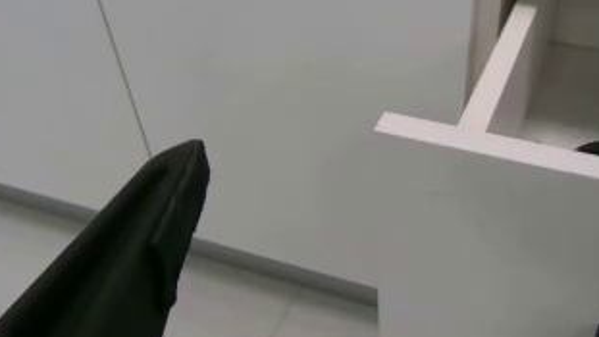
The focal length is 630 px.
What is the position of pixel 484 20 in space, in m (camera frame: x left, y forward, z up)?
(-0.153, 0.510, 0.123)

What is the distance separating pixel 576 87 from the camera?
0.617 m

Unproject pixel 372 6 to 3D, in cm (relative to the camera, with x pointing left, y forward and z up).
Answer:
(-6.3, 54.2, 13.8)

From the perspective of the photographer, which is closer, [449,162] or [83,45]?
[449,162]

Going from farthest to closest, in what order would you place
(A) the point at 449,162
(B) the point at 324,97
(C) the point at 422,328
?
(B) the point at 324,97 → (C) the point at 422,328 → (A) the point at 449,162

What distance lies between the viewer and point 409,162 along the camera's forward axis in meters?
0.296

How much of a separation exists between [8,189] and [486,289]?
37.58 inches

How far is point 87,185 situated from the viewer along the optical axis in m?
0.903

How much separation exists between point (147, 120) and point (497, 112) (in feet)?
1.529

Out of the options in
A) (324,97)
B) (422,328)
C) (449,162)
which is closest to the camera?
(449,162)

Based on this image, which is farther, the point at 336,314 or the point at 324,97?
the point at 336,314

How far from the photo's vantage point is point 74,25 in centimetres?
72.6

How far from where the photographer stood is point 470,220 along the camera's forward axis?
30.2cm

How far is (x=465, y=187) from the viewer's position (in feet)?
0.950

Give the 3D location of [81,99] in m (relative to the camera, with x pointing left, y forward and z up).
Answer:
(0.251, 0.796, 0.080)

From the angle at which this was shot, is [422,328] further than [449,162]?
Yes

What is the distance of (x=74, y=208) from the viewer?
1052 millimetres

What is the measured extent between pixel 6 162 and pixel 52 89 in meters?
0.210

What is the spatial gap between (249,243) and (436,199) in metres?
0.535

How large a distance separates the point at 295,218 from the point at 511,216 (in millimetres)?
472

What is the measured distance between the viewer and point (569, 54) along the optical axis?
0.655 meters

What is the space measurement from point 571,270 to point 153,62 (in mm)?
526

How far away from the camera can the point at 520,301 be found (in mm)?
322
